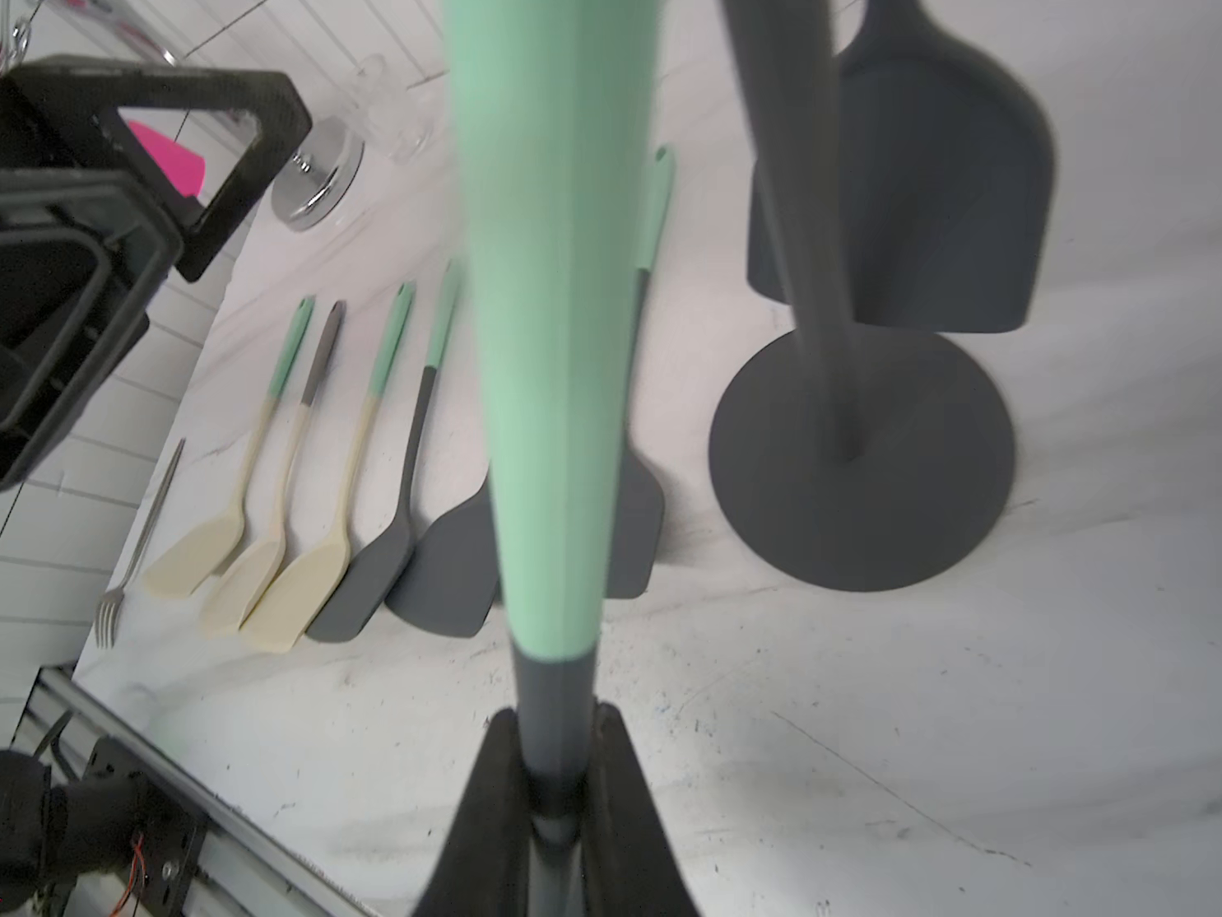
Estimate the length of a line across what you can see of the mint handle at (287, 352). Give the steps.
Real size ≈ 11.5 cm
Edge pixels: (270, 399), (309, 295)
Apparent size = sqrt((309 - 270)^2 + (399 - 295)^2) = 111 px
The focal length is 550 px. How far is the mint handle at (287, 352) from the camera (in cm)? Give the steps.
Depth = focal length * real size / apparent size = 550 * 11.5 / 111 = 57.0 cm
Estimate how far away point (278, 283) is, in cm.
67.9
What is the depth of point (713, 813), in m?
0.266
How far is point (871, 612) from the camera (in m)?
0.261
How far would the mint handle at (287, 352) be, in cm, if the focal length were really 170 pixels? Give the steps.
Depth = focal length * real size / apparent size = 170 * 11.5 / 111 = 17.6 cm
